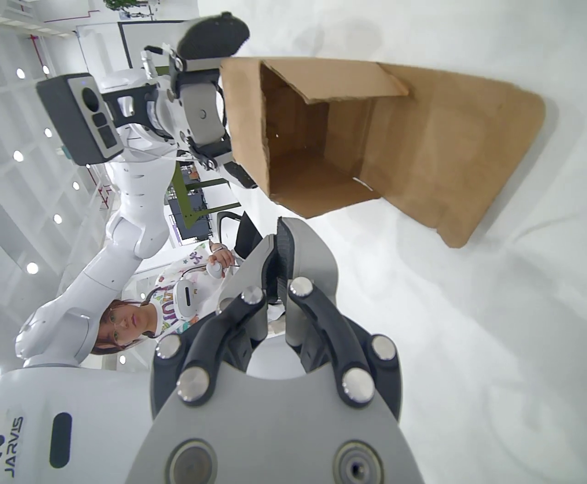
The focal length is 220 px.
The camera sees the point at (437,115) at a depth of 0.112 m.
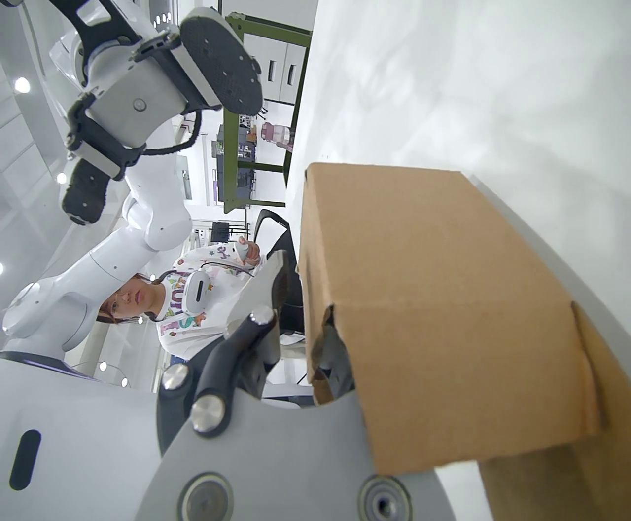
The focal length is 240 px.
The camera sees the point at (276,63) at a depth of 1.210 m.
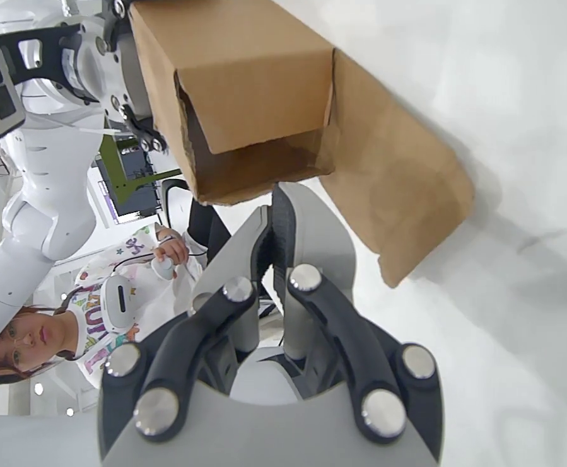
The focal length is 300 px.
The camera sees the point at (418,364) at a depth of 0.072 m.
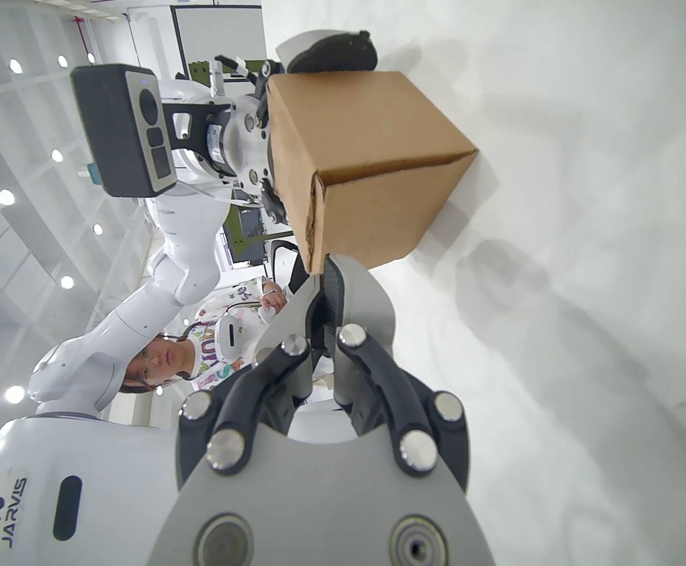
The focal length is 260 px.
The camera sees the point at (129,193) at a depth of 0.138 m.
